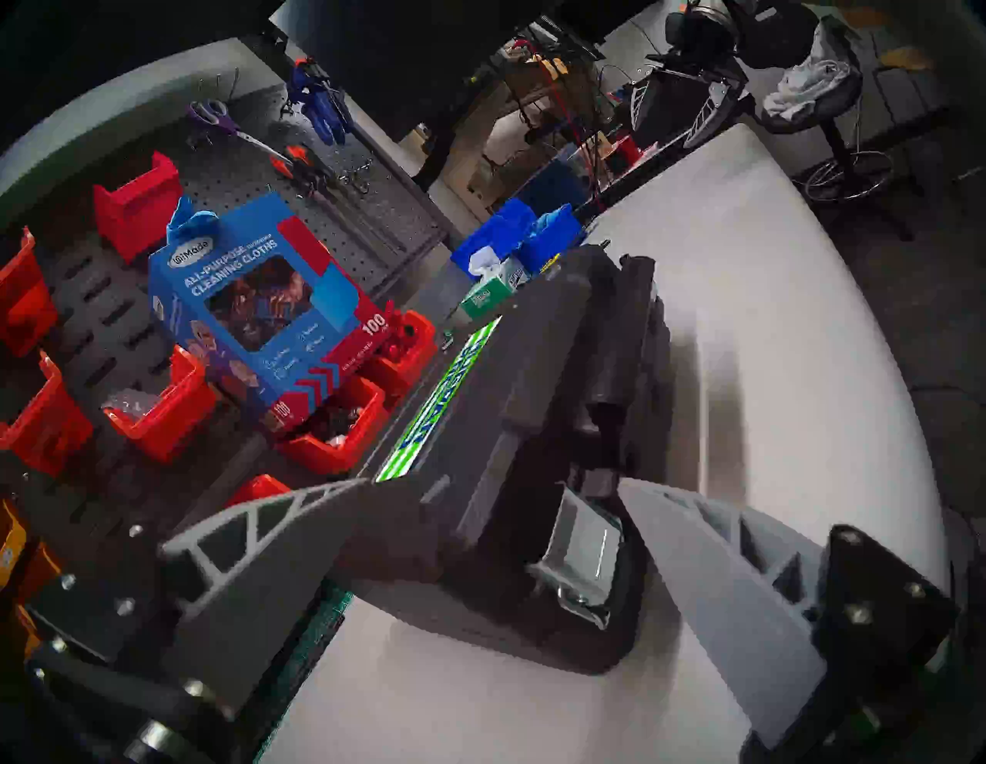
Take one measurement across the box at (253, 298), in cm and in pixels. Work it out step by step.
Physical size ≈ 23.1 cm
Opposite edges: (195, 236), (338, 388)
Size in pixels = √((338 − 195)² + (388 − 236)²) = 209 px
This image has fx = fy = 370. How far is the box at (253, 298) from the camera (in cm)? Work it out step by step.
Depth = focal length × physical size ÷ size in pixels = 370 × 23.1 ÷ 209 = 40.9 cm
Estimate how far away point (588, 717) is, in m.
0.146
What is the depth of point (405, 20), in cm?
54.7
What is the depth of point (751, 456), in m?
0.185
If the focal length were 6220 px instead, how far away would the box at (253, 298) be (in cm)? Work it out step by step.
Depth = focal length × physical size ÷ size in pixels = 6220 × 23.1 ÷ 209 = 687.5 cm
